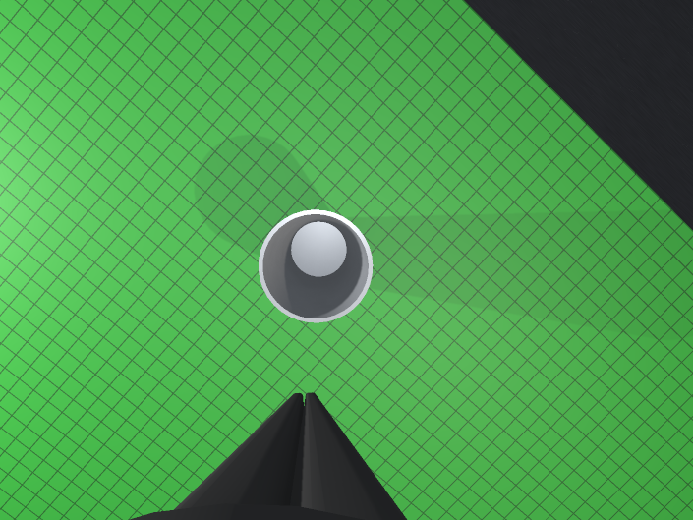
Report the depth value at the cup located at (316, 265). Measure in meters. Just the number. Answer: 0.469
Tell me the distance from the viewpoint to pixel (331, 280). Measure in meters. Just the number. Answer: 0.449
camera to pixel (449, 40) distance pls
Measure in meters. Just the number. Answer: 0.450
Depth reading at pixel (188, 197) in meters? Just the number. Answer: 0.461
